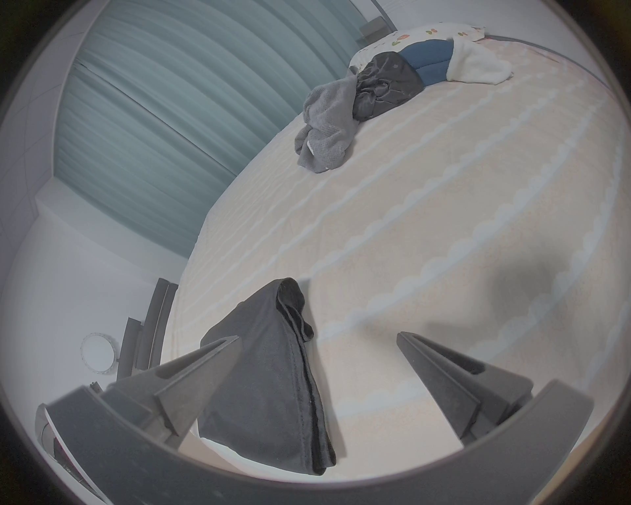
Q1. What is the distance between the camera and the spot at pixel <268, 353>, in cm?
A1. 18.1 cm

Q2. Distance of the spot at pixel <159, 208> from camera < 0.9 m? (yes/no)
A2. no

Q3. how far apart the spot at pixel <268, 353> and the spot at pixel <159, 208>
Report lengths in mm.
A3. 2291 mm

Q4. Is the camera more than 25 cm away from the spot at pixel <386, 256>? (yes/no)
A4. no

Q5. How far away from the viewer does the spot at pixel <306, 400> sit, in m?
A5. 0.129 m

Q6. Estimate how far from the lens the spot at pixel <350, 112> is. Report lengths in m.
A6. 0.293 m

